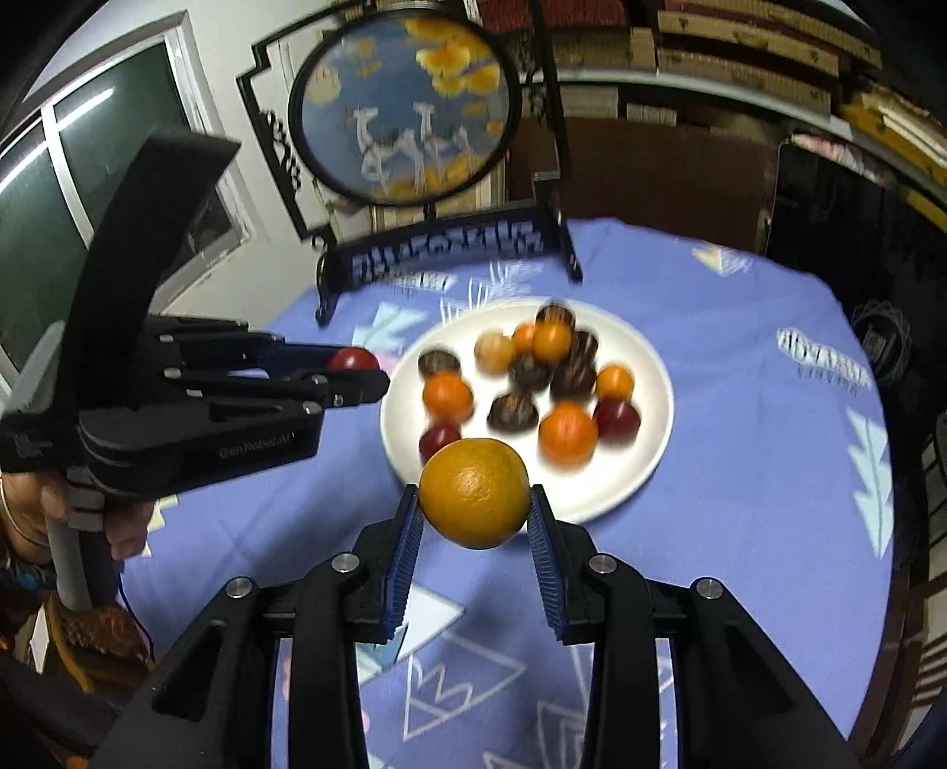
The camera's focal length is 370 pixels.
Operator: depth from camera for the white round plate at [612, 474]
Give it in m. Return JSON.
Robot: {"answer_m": 0.264}
